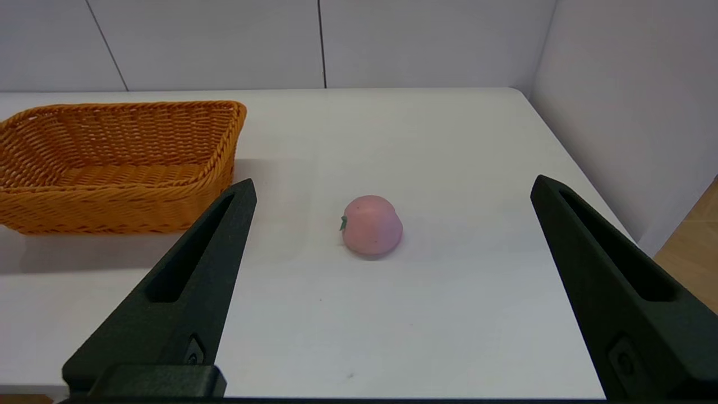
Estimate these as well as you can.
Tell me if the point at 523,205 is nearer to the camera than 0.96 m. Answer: Yes.
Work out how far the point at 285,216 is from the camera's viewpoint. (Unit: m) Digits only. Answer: 0.422
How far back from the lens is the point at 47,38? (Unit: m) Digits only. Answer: 0.672
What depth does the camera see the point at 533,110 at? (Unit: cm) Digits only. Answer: 61.3
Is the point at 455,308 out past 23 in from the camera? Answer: No.
